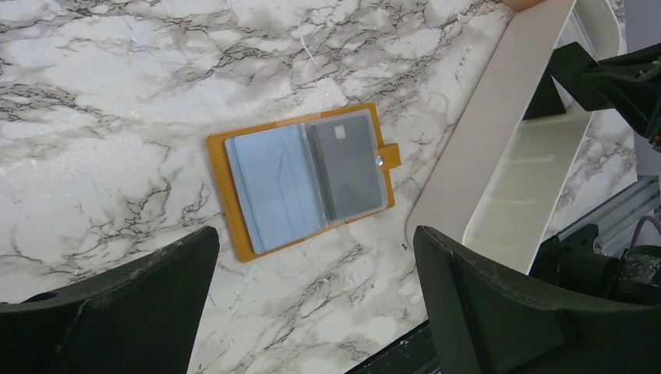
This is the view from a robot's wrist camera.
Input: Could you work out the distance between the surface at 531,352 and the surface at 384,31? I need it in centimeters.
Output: 31.9 centimeters
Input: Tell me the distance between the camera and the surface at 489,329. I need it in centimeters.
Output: 8.1 centimeters
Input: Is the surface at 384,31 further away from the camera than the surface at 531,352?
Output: yes
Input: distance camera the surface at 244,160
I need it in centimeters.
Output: 26.0 centimeters
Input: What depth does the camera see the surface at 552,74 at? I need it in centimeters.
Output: 32.7 centimeters
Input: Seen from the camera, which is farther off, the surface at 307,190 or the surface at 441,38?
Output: the surface at 441,38
